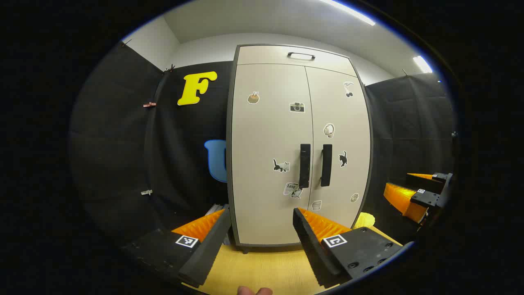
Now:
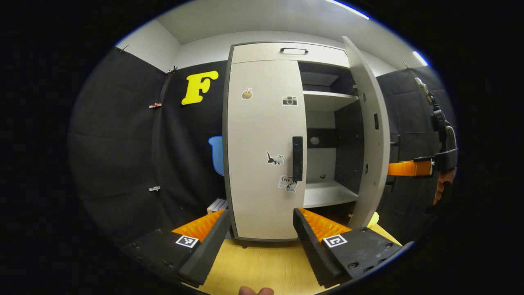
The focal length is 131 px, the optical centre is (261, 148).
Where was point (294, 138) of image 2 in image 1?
[302, 146]
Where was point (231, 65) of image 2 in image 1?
[237, 66]
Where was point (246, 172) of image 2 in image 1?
[250, 179]
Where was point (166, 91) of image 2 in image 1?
[161, 90]
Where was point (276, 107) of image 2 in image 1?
[283, 112]
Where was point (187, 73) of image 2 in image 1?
[185, 72]
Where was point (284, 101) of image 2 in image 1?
[291, 107]
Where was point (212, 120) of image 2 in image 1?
[208, 123]
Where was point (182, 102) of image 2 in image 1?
[178, 103]
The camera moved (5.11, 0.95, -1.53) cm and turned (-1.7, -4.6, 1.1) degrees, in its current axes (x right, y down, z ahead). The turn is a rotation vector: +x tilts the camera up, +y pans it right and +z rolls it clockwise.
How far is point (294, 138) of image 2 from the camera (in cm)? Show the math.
In image 1: (302, 146)
Lens distortion: small
Without the rotation = (302, 146) rotated by (1.7, 4.6, -1.1) degrees = (314, 141)
Disparity in x = 314 − 294 = 20 px
Pixels from centre = 314 − 261 = 53 px
Depth = (focal length × move right − pixels from centre × move ahead) / disparity = (131 × 5.11 − 53 × (-1.53)) / 20 = (669.41 − (-81.09)) / 20 = 750.5 / 20 = 37.5 cm
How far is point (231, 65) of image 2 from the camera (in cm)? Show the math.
In image 1: (237, 66)
Lens distortion: too large to triangulate
Depth ≈ 41.2 cm
